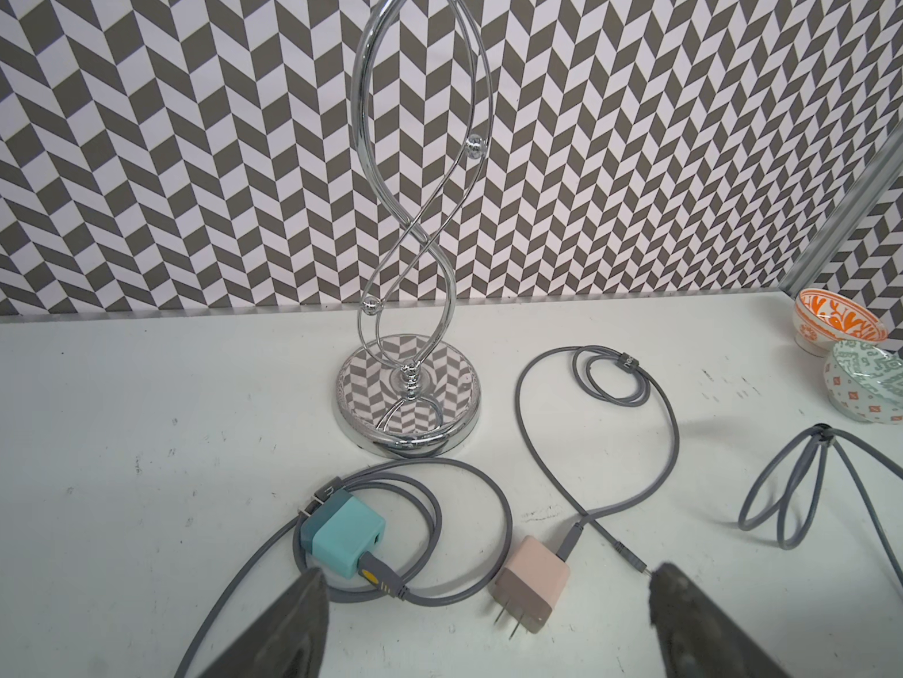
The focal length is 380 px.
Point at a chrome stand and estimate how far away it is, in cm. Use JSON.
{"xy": [408, 381], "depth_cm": 39.0}
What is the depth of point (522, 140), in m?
0.425
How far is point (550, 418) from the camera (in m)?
0.420
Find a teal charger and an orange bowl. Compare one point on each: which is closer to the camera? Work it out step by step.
Teal charger: at (343, 528), depth ≈ 28.6 cm
Orange bowl: at (845, 314), depth ≈ 56.7 cm
Depths: 28.6 < 56.7
Closer to the camera: teal charger
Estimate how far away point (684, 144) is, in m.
0.475
